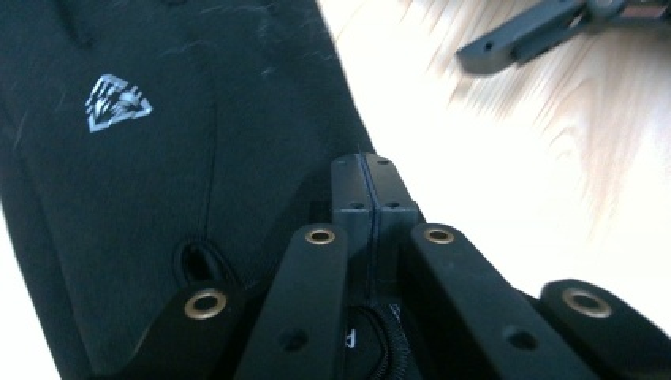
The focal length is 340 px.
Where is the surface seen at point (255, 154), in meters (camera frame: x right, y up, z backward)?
(-0.027, 0.012, -0.116)

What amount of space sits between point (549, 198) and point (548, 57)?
3.24 inches

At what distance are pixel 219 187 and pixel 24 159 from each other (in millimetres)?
53

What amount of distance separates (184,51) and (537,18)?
0.408ft

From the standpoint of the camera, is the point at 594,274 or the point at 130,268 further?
the point at 594,274

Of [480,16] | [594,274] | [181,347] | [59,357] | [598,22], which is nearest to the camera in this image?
[181,347]

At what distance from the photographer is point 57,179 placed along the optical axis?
0.314 feet

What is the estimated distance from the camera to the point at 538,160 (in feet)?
0.518

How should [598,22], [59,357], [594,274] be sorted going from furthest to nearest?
[594,274] → [598,22] → [59,357]

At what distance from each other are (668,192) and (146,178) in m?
0.236

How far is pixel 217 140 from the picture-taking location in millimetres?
113

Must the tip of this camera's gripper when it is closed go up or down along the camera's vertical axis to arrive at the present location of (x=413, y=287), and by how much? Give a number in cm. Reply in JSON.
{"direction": "down", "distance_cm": 2.0}

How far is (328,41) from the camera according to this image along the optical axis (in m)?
0.141

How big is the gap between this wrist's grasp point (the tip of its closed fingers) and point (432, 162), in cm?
4.6

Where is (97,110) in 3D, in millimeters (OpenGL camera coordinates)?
(-72, 24, -102)

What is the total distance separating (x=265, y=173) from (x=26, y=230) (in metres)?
0.066

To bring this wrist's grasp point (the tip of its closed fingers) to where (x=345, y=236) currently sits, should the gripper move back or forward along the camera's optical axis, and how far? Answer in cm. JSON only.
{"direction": "back", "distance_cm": 3.5}

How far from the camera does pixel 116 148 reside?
0.330 feet

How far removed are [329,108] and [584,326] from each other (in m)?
0.100

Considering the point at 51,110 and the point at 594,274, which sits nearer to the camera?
the point at 51,110

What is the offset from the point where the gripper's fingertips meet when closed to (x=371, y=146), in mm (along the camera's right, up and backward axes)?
(4, 19, -19)

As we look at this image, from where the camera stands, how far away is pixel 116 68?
10.8 centimetres

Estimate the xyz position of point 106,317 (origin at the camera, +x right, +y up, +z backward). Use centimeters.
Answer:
(-6.1, -3.4, -9.0)

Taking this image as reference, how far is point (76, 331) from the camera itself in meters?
0.089

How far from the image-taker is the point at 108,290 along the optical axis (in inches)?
3.61

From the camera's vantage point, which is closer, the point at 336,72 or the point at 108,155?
the point at 108,155

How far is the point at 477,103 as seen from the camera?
15.9 cm
